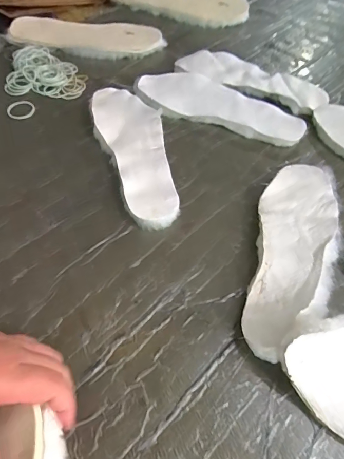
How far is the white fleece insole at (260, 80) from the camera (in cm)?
61.7
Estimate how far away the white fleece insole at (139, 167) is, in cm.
49.8
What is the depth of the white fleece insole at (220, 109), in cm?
56.7
